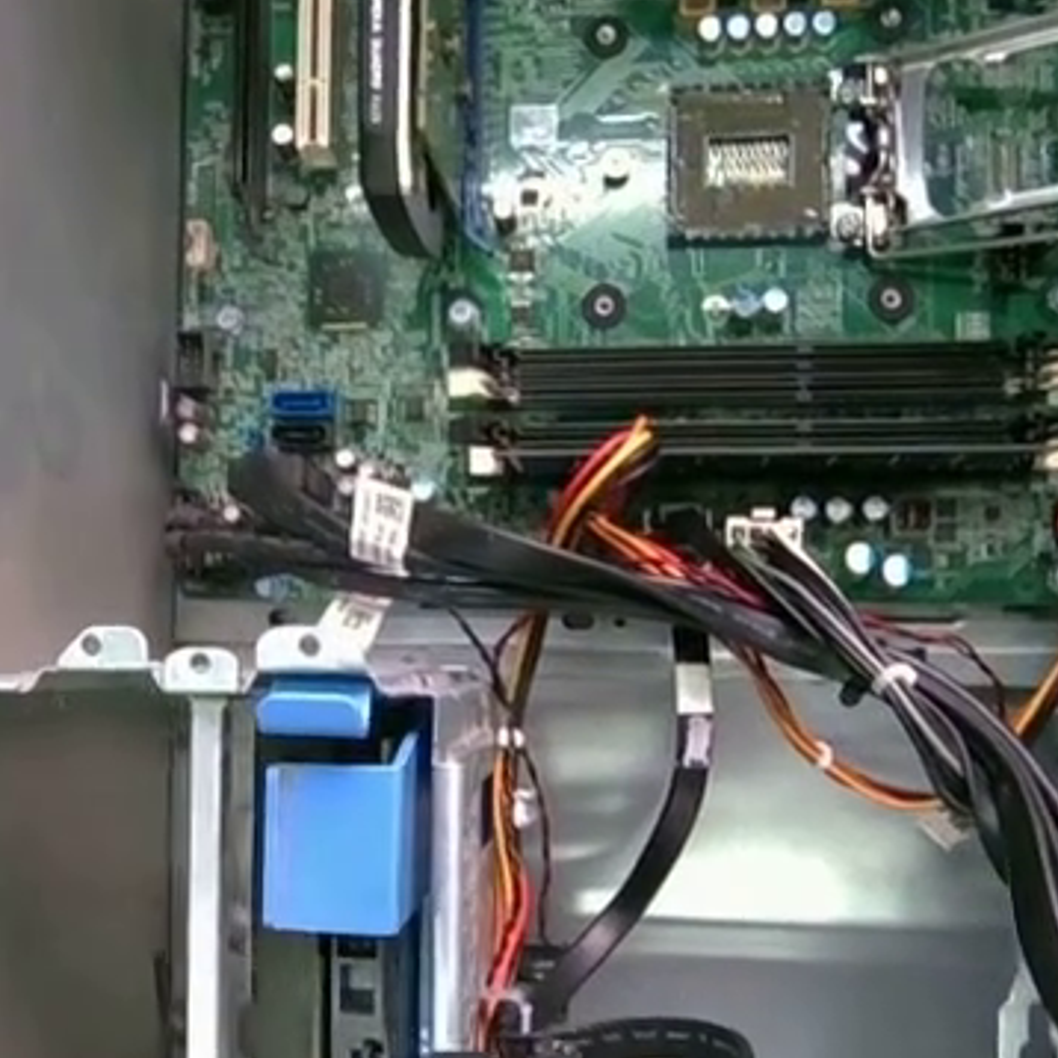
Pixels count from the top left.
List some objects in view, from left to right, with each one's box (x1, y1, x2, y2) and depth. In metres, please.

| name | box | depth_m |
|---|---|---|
| blue plastic latch | [254, 677, 375, 739] | 0.180 |
| blue plastic latch | [260, 733, 420, 937] | 0.183 |

